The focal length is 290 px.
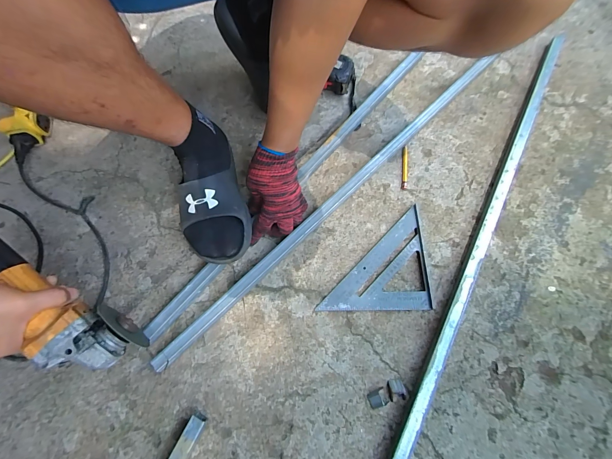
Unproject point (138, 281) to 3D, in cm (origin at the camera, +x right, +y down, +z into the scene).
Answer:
(-28.1, 8.6, 48.7)

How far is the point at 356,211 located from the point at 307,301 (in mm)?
181

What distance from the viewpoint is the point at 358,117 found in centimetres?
58.0

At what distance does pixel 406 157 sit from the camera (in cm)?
55.8

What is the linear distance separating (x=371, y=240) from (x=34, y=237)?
0.599 meters

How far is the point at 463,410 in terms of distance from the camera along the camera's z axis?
1.296ft

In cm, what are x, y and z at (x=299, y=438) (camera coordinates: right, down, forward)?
(-0.9, 28.1, 39.0)

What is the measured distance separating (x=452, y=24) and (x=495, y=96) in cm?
43.3

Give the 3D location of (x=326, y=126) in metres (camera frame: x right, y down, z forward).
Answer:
(0.042, -0.213, 0.597)

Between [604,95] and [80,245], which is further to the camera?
[604,95]

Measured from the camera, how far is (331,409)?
0.403 m

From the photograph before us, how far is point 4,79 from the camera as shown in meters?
0.205

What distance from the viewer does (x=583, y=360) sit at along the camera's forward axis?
0.414 m

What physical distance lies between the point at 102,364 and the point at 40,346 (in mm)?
69

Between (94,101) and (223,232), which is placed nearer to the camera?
(94,101)

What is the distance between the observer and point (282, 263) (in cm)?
48.8

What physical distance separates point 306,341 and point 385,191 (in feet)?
0.971

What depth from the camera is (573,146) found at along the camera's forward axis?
555 millimetres

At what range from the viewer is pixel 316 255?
49.2cm

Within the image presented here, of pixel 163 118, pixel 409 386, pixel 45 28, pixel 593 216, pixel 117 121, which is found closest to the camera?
pixel 45 28

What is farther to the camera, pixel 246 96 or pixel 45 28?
pixel 246 96

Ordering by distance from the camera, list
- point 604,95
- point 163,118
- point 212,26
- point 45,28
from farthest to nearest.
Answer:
point 212,26 > point 604,95 > point 163,118 > point 45,28

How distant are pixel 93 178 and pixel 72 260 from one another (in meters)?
0.167
